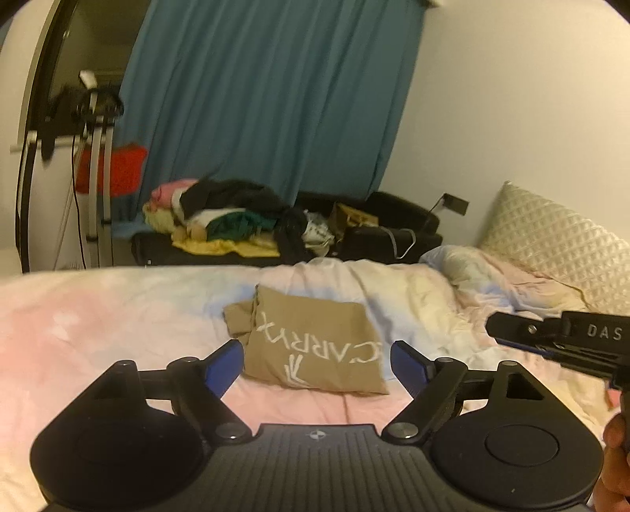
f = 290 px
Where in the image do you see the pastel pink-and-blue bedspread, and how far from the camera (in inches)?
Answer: (x=78, y=322), 14.0 inches
